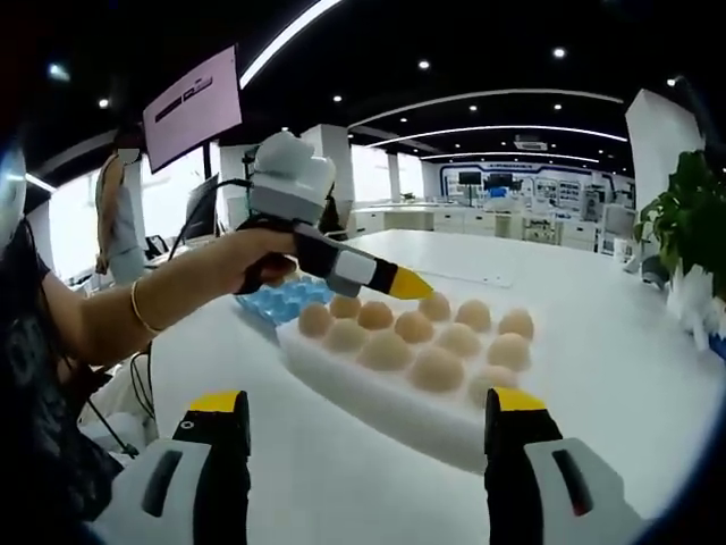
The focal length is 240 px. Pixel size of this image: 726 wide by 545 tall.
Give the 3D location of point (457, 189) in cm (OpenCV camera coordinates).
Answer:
(226.9, -230.1, 537.5)

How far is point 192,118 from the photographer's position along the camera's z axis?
562 millimetres

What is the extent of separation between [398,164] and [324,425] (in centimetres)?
593.8

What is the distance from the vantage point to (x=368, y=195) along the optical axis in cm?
531.4

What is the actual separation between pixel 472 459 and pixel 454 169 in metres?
6.37

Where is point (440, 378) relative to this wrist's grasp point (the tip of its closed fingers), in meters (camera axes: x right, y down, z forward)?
(0.047, 0.022, 0.045)

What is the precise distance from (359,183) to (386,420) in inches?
216.28

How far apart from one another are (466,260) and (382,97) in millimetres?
4015

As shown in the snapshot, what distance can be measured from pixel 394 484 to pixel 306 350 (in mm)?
163

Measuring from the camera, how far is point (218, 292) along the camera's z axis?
0.18m

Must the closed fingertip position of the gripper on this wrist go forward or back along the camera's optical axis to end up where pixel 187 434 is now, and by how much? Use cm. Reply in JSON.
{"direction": "back", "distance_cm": 7.3}

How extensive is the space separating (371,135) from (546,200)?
411.5 centimetres

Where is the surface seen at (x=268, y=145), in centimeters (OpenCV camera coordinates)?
(-8.5, -11.6, 17.0)

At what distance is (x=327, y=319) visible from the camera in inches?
10.80

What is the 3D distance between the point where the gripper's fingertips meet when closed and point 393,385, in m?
0.07

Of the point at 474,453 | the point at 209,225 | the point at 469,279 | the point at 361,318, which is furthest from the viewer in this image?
the point at 209,225

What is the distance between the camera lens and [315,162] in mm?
184

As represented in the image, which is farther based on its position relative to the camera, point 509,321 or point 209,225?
point 209,225

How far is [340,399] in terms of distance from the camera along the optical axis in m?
0.21

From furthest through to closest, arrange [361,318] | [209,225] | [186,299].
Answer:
[209,225] → [361,318] → [186,299]

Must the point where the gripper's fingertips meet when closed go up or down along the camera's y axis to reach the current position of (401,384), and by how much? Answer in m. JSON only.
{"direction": "down", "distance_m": 0.030}

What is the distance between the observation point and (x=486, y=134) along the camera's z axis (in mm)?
4627

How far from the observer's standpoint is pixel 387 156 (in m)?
5.27

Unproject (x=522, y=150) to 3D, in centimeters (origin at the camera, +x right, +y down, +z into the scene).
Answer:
(416.6, -350.4, 471.2)

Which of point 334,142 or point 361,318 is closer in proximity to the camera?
point 361,318

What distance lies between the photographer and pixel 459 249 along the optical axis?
2.532 ft

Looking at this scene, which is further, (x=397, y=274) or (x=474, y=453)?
(x=397, y=274)
